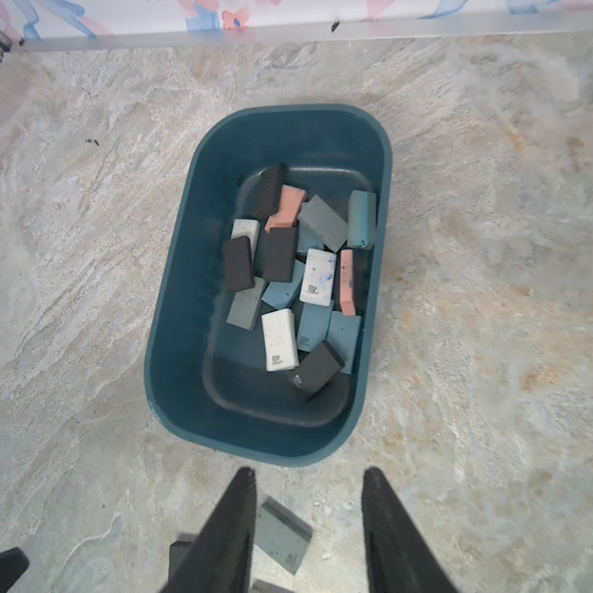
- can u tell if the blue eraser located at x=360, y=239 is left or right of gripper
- Going by the photo, right.
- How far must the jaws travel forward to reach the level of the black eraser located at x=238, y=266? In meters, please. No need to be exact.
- Estimated 0.21 meters.
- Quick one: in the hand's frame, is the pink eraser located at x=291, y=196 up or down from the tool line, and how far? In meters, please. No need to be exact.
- You'd move 0.03 meters up.
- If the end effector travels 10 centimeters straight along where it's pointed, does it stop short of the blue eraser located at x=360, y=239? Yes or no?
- yes
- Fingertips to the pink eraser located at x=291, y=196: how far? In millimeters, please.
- About 251 millimeters straight-line.
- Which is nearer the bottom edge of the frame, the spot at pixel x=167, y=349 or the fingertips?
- The fingertips are nearer the bottom of the frame than the spot at pixel x=167, y=349.
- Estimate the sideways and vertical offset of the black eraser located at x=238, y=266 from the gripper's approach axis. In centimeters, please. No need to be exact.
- It's 7 centimeters left and 2 centimeters down.
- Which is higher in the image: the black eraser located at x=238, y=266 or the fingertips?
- The black eraser located at x=238, y=266 is higher in the image.
